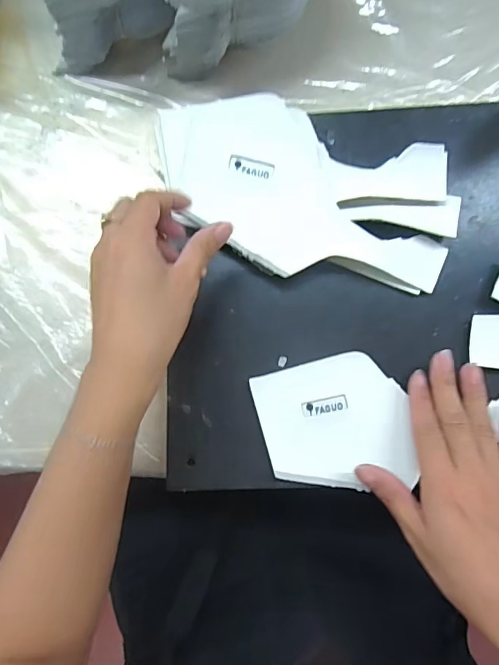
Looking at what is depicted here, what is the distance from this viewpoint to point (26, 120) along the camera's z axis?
399 mm

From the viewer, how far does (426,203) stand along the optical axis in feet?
1.108

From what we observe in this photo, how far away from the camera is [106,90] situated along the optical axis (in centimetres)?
39.9

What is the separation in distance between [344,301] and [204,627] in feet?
0.943

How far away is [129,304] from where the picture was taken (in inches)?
10.16

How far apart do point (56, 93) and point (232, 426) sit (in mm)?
334

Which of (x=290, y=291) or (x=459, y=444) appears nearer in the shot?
(x=459, y=444)

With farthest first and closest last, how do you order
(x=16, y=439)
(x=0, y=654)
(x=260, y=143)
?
(x=16, y=439) → (x=260, y=143) → (x=0, y=654)

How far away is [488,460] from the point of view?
0.983ft

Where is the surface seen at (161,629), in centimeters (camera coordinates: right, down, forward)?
(-7.2, 24.4, 36.5)

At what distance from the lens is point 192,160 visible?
337 mm

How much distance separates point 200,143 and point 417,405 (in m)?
0.251

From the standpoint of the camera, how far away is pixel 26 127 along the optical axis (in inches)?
15.69

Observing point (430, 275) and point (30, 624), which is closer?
point (30, 624)

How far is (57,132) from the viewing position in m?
0.398

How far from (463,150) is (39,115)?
14.37 inches

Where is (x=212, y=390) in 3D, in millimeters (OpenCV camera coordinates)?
(-29, 46, 347)

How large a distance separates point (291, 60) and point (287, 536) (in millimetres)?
426

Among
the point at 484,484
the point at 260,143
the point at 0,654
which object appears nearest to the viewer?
the point at 0,654

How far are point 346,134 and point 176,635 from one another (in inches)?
16.88

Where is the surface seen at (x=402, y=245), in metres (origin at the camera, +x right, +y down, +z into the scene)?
(0.117, -0.066, 0.338)

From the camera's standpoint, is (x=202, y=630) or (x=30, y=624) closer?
(x=30, y=624)

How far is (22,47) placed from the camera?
40.7 cm
